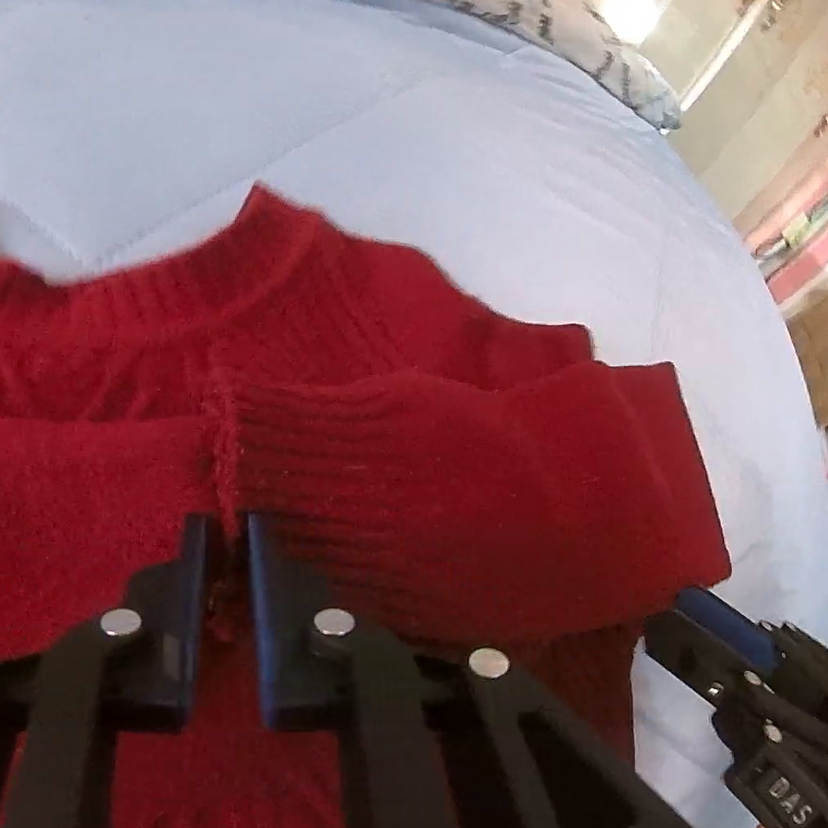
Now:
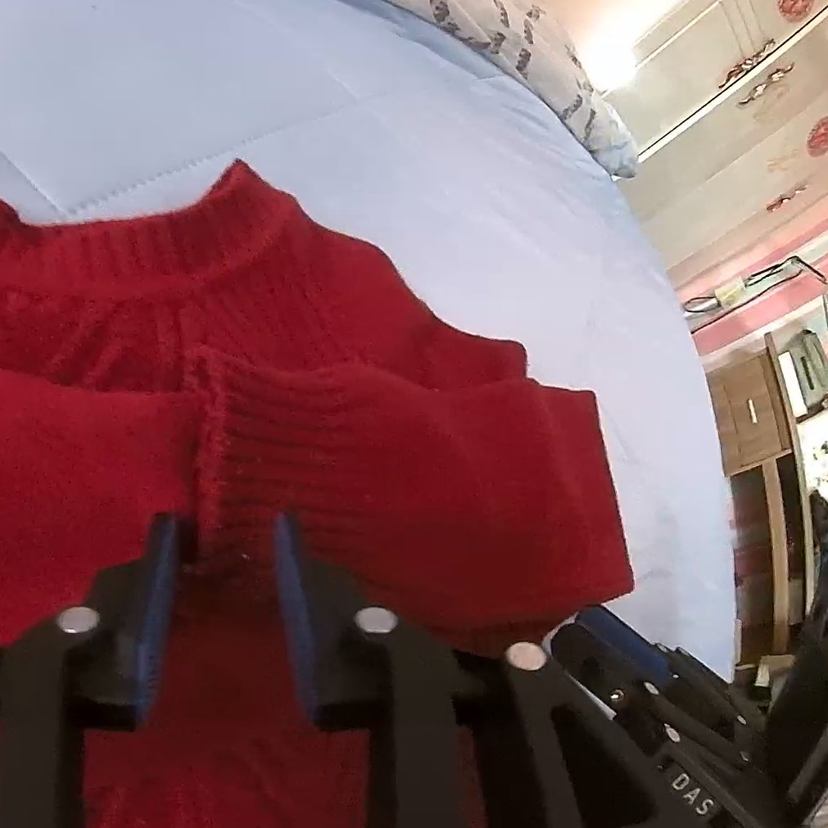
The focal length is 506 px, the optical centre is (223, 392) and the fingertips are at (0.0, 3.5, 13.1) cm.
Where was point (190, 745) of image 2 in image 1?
[248, 781]
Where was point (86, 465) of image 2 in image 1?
[105, 497]
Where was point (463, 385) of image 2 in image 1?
[524, 378]
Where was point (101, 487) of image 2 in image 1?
[121, 516]
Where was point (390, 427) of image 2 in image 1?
[439, 435]
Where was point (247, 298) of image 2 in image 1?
[281, 323]
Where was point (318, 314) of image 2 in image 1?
[359, 328]
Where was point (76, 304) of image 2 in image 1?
[103, 355]
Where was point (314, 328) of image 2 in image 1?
[355, 342]
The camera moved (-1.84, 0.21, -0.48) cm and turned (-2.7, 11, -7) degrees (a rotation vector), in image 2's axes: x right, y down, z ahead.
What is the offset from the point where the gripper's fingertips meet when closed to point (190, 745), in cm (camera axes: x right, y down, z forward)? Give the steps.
Match in image 1: (248, 781)
Lens distortion: large, but it mostly cancels out here
Without the rotation = (248, 781) rotated by (2.7, -11, 7) degrees = (106, 745)
Parallax in x = 106 − 190 = -84 px
Pixels from centre = 106 − 223 = -117 px
Depth = (focal length × move right − pixels from centre × move ahead) ÷ parallax = (506 × (-1.84) − (-117) × (-0.48)) ÷ (-84) = (-931.04 − 56.16) ÷ (-84) = -987.2 ÷ (-84) = 11.8 cm
Right of the camera ≈ -0.9 cm
Down from the camera ≈ 10.0 cm
Offset = (right, down, depth) − fingertips = (-0.9, 10.0, 11.8) − (0.0, 3.5, 13.1) = (-0.9, 6.5, -1.3) cm
Would the fingertips close on that exact spot? no
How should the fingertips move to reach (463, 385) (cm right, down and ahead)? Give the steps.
Match in image 1: (524, 378)
Lens distortion: too large to triangulate
Depth ≈ 20.8 cm
Right of the camera ≈ 10.8 cm
Down from the camera ≈ -0.3 cm
Offset = (right, down, depth) − fingertips = (10.8, -0.3, 20.8) − (0.0, 3.5, 13.1) = (10.8, -3.8, 7.7) cm
Would the fingertips close on that exact spot? no
